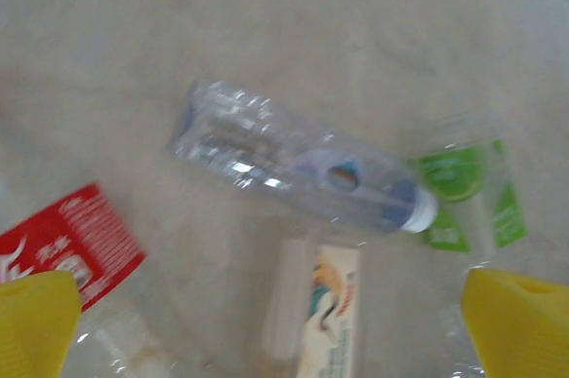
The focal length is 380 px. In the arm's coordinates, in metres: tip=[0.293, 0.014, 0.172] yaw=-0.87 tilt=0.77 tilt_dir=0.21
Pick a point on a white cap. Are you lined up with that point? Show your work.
White cap: pixel (425, 211)
Where the gripper would land if lowered straight down: (162, 252)
Error right in the picture: about 0.164 m
Error up in the picture: about 0.024 m
Picture right, in the arm's axes = (cos(yaw), sin(yaw)) = (cos(-0.87), sin(-0.87)) = (0.645, -0.764)
Picture up, in the arm's axes = (-sin(yaw), cos(yaw)) = (0.764, 0.645)
Move = error right * picture right + error up * picture up = 0.164 * (0.645, -0.764) + 0.024 * (0.764, 0.645) = (0.124, -0.110) m
Goal = tip + move = (0.293, 0.014) + (0.124, -0.110) = (0.417, -0.096) m
Distance to move = sqrt(0.124^2 + (-0.110)^2) = 0.166 m
Lined up (within 0.02 m)? 0.166 >= 0.02, so no
